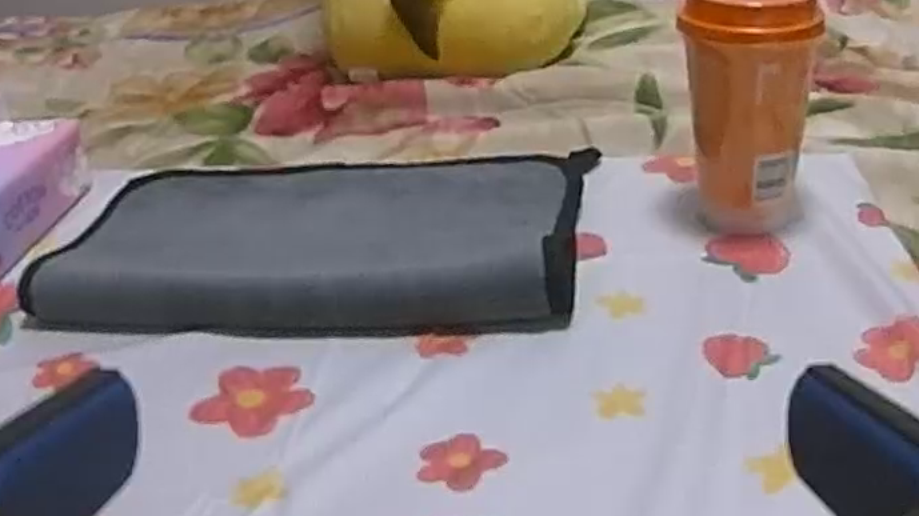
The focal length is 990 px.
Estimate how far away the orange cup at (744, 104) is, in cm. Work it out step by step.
Physical span ≈ 6.3 cm
Opposite edges: (691, 104), (807, 104)
Apparent span = 807 - 691 = 116 px
Depth = focal length × physical span / apparent span = 990 × 6.3 / 116 = 53.8 cm
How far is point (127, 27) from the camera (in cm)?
112.5
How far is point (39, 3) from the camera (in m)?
1.95
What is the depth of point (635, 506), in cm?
34.8
